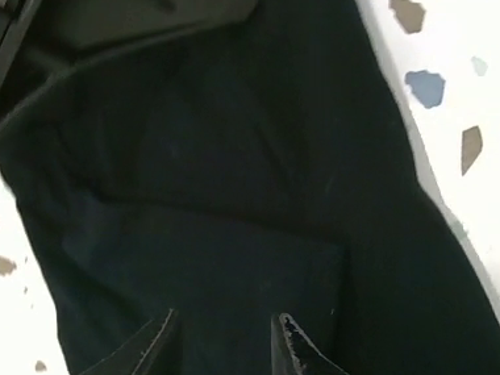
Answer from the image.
[INFO] the black cloth at [246, 170] lateral position vs fingertips (millimeters; positive means left): -5
[INFO] gripper advance to level with the black cloth at [246, 170] (millimeters): 101
